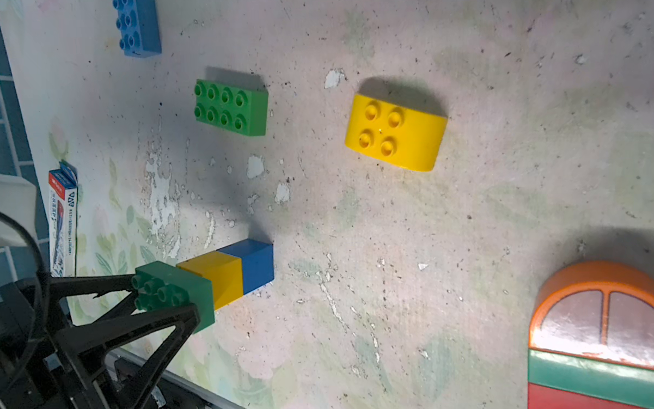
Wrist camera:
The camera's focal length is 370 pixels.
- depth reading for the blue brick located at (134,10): 35.3 centimeters.
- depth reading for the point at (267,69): 30.0 centimeters.
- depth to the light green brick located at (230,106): 29.8 centimeters.
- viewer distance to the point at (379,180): 25.7 centimeters.
